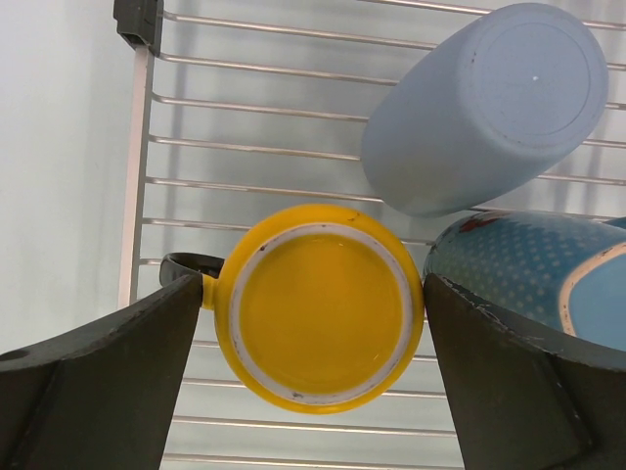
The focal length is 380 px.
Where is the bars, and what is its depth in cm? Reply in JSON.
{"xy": [245, 147], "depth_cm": 26.2}
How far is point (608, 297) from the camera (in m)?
0.13
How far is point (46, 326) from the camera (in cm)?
26.9
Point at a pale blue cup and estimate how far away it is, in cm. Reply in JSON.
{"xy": [489, 102], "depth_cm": 12.4}
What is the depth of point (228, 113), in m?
0.27
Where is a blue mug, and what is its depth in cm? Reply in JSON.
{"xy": [528, 264], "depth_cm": 14.7}
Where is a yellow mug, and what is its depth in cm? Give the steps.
Position in the image: (318, 305)
Edges: (220, 347), (417, 270)
Apparent size = √((417 − 220)² + (347 − 270)²) = 212 px
Actual size ≈ 8.0 cm
Distance from the camera = focal length × actual size ÷ apparent size = 380 × 8.0 ÷ 212 = 14.3 cm
